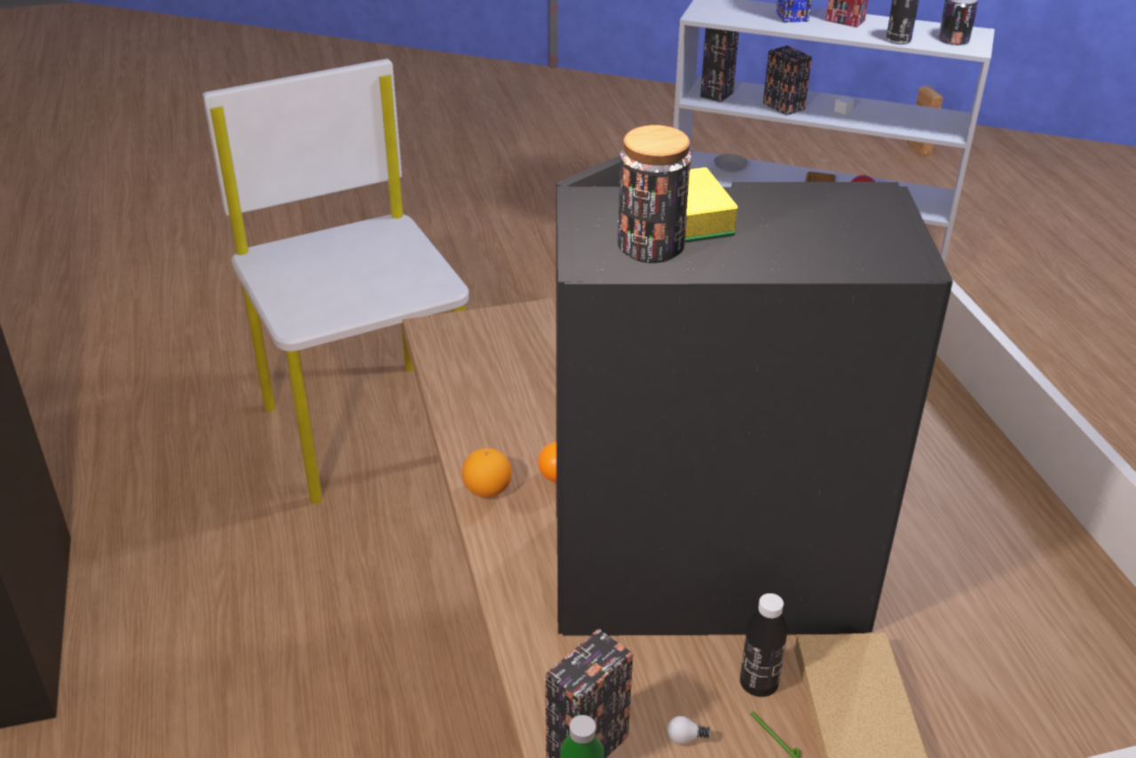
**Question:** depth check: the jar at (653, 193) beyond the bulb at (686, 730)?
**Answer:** No.

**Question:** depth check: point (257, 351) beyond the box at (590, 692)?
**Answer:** Yes.

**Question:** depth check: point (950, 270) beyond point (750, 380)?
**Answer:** Yes.

